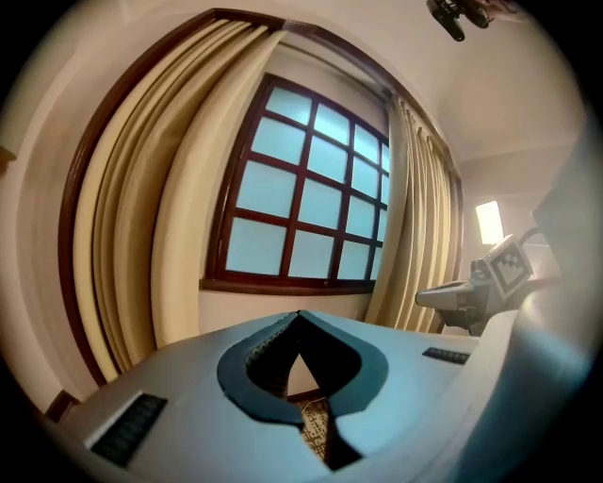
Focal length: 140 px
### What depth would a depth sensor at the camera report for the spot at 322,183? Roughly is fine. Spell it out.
sixty-nine centimetres

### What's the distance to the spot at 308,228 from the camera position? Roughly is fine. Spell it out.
sixty-seven centimetres

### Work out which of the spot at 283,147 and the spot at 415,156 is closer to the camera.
the spot at 283,147

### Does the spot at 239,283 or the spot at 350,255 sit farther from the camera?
the spot at 350,255

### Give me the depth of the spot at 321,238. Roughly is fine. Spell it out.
seventy centimetres

